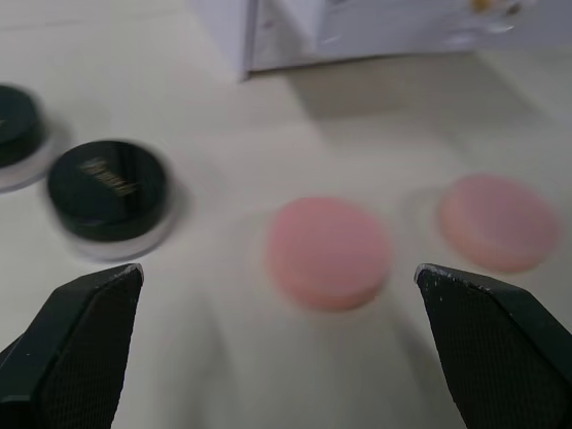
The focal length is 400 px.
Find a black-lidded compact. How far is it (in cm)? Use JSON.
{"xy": [111, 187], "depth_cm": 16.2}
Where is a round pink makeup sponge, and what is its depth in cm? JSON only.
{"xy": [310, 267], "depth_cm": 16.5}
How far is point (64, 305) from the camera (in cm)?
7.0
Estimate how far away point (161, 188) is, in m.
0.165
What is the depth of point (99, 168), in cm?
16.7
